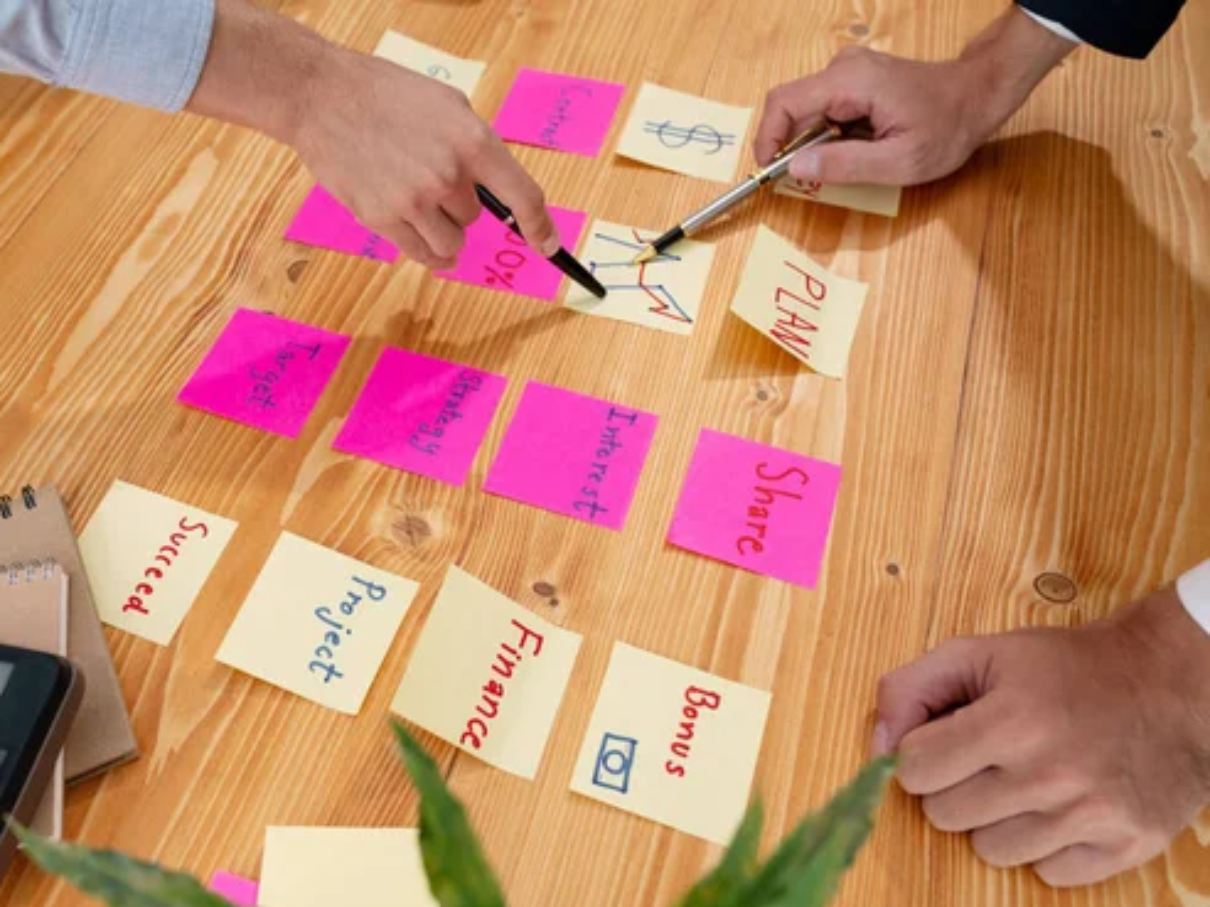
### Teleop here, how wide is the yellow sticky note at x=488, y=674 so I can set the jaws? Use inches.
3.4 in wide.

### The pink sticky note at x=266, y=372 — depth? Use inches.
Depth: 28.6 in.

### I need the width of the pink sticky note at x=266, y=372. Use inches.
I'd put it at 2.6 in.

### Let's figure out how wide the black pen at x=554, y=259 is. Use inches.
I'd estimate 0.4 in.

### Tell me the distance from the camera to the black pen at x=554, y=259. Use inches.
It's 28.6 in away.

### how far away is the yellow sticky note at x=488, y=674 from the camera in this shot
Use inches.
About 24.4 in from the camera.

